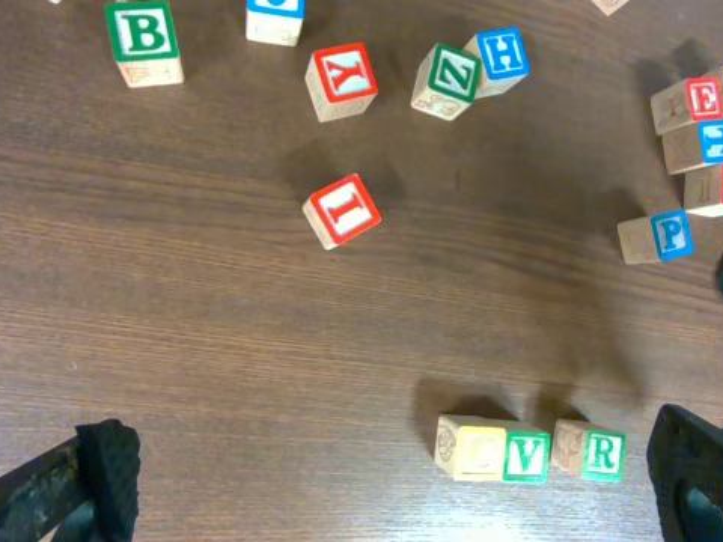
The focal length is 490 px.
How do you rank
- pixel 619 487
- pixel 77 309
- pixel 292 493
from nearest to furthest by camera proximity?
pixel 77 309 < pixel 292 493 < pixel 619 487

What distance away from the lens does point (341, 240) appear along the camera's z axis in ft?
0.87

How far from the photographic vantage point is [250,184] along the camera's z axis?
0.931ft

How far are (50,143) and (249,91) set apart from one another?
108mm

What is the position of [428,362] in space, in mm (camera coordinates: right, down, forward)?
(42, 57, 303)

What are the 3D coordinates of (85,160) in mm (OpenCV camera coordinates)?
(-147, -59, 263)

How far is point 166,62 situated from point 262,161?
7.0cm

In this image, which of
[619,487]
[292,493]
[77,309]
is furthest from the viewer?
[619,487]

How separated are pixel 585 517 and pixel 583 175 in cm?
23.6

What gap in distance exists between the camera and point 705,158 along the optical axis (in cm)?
33.1

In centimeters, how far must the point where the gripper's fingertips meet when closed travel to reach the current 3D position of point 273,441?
20.0

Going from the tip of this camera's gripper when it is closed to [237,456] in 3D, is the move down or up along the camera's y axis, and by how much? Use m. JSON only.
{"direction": "down", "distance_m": 0.069}

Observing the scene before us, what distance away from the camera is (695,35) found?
1.230 feet

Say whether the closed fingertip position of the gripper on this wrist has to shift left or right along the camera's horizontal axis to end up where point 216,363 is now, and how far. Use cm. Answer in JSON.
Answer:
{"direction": "left", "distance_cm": 8.3}

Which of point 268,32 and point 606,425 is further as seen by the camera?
point 606,425

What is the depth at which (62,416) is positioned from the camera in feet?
0.83

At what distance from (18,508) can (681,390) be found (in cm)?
40.5

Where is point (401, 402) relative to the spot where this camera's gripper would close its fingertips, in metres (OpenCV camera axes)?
(0.022, 0.046, 0.203)

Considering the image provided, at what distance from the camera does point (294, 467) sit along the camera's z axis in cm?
28.0

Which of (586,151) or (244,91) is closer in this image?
(244,91)

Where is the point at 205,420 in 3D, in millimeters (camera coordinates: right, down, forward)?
(-85, 82, 270)

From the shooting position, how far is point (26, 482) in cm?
6.8

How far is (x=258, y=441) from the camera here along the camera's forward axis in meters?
0.28

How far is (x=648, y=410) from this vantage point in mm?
342

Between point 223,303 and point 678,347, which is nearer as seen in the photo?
point 223,303

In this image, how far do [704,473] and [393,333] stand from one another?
231mm

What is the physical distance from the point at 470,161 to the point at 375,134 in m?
0.07
